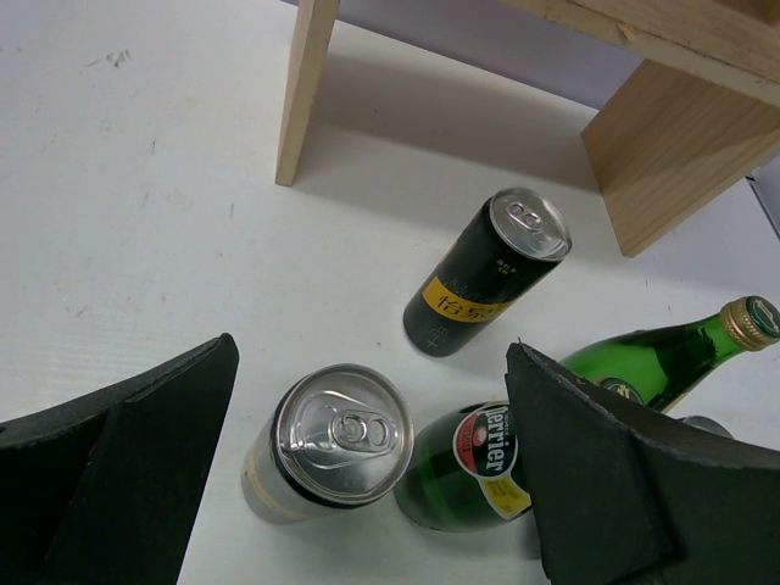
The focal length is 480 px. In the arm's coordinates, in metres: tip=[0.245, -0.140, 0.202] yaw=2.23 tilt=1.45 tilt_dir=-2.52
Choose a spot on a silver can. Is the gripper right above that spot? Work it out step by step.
Silver can: pixel (332, 451)
Where the gripper would land: (330, 400)
Offset right in the picture ≈ 0.002 m
Offset up in the picture ≈ -0.020 m
Picture right, in the arm's axes = (cos(yaw), sin(yaw)) = (cos(2.23), sin(2.23)) = (-0.612, 0.790)
Picture up, in the arm's axes = (-sin(yaw), cos(yaw)) = (-0.790, -0.612)
Move = offset right × picture right + offset up × picture up = 0.002 × (-0.612, 0.790) + (-0.020) × (-0.790, -0.612) = (0.015, 0.014) m
Target = tip + move = (0.245, -0.140) + (0.015, 0.014) = (0.260, -0.126) m
Length of the move = √(0.015² + 0.014²) = 0.021 m
Lined up (within 0.02 m)? 0.021 ≥ 0.02, so no
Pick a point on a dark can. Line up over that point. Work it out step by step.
Dark can: pixel (516, 240)
Where the gripper would land: (330, 400)
Offset right in the picture ≈ 0.098 m
Offset up in the picture ≈ 0.106 m
Picture right, in the arm's axes = (cos(yaw), sin(yaw)) = (cos(2.23), sin(2.23)) = (-0.612, 0.790)
Picture up, in the arm's axes = (-sin(yaw), cos(yaw)) = (-0.790, -0.612)
Move = offset right × picture right + offset up × picture up = 0.098 × (-0.612, 0.790) + 0.106 × (-0.790, -0.612) = (-0.144, 0.013) m
Target = tip + move = (0.245, -0.140) + (-0.144, 0.013) = (0.101, -0.127) m
Length of the move = √((-0.144)² + 0.013²) = 0.145 m
Lined up before the move (within 0.02 m)? 0.145 ≥ 0.02, so no
